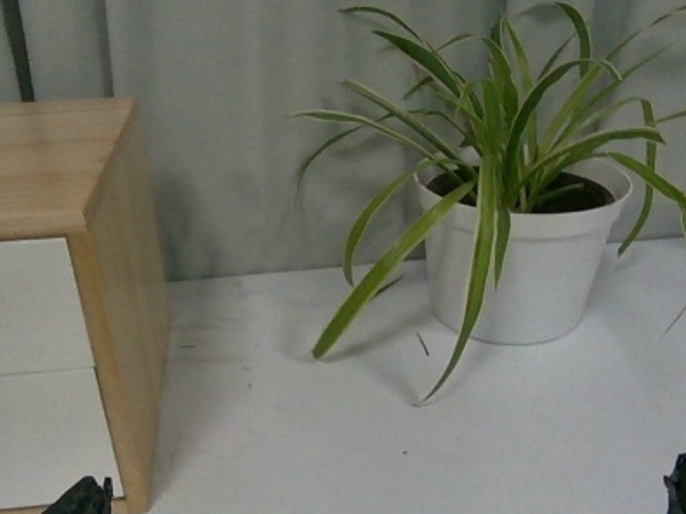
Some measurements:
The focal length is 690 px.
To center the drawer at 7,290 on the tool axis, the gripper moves 159 mm to the left and 92 mm down.
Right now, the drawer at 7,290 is 301 mm from the gripper tips.
